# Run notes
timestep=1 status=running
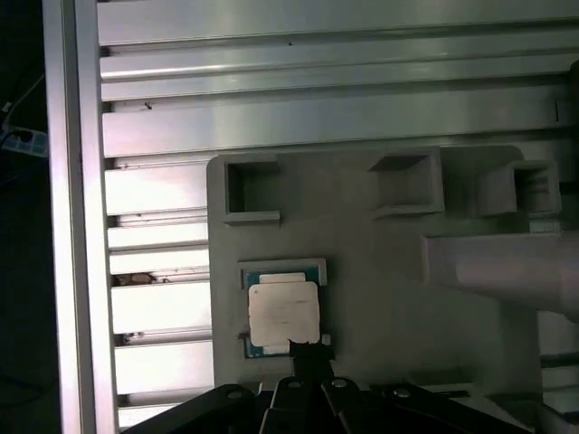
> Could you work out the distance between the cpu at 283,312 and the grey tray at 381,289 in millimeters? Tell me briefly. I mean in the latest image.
Best guess: 67 millimeters.
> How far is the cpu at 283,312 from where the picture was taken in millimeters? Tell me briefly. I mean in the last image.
About 220 millimeters.
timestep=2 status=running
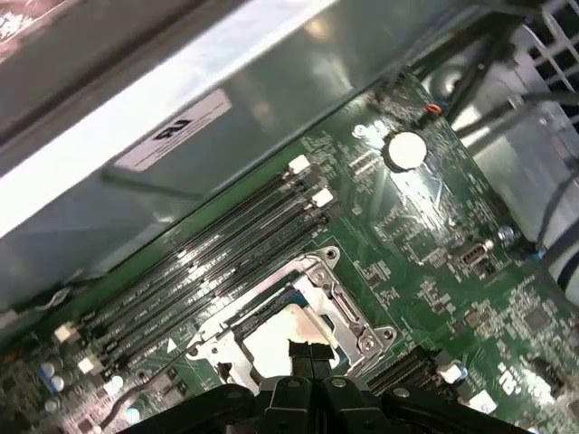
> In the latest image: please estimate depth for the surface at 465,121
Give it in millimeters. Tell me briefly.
About 216 millimeters from the camera.
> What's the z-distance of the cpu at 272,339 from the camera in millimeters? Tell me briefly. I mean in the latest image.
That's 193 millimeters.
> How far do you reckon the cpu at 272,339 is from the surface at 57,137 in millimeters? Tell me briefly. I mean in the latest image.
164 millimeters or so.
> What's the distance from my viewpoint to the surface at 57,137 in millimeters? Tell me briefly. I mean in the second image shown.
The depth is 49 millimeters.
